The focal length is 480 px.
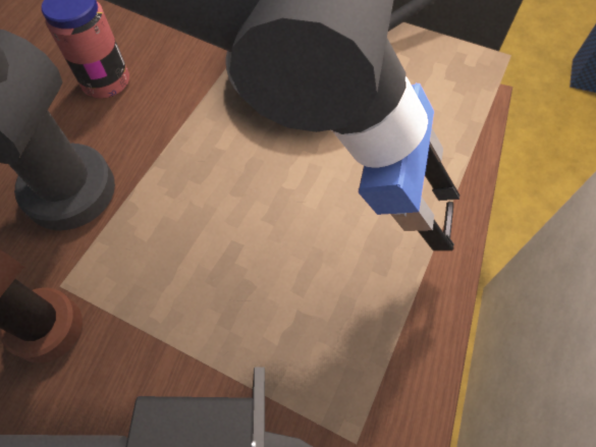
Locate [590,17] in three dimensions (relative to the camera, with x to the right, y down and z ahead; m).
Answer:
(1.129, -0.795, 1.879)

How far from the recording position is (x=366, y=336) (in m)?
0.556

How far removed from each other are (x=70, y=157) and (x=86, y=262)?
13.2 centimetres

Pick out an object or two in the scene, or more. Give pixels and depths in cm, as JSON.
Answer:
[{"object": "jar", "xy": [86, 41], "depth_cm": 63.4}]

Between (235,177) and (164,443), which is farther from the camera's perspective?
(235,177)

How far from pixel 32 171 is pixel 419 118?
0.436 metres

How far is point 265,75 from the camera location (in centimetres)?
29.7

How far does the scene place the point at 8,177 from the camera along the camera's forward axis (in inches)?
26.08

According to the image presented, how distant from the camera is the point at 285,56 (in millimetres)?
280

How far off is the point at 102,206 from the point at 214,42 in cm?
39.0

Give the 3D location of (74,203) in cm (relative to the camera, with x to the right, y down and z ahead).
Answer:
(-28.4, -2.6, 60.2)

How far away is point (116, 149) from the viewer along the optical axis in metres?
0.685

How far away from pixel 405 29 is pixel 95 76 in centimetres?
49.8

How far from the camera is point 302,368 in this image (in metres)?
0.539

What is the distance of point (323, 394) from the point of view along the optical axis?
20.71 inches

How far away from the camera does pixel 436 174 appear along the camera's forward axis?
0.492 metres
